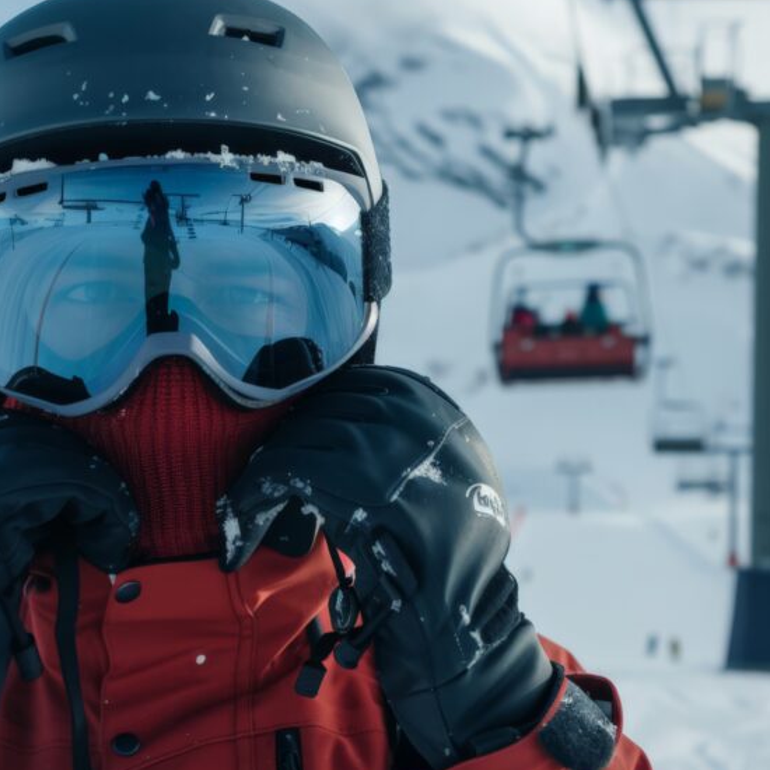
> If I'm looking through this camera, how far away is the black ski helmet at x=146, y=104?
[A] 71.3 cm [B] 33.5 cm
[A] 71.3 cm
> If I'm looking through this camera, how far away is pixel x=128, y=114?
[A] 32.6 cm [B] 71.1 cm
[B] 71.1 cm
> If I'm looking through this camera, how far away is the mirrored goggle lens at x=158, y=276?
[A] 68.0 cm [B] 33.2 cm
[A] 68.0 cm
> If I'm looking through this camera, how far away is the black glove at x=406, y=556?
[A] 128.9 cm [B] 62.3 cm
[B] 62.3 cm
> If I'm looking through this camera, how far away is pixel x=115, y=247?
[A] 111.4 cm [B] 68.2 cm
[B] 68.2 cm
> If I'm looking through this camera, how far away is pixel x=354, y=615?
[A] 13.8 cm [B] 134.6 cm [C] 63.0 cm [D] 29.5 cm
[C] 63.0 cm
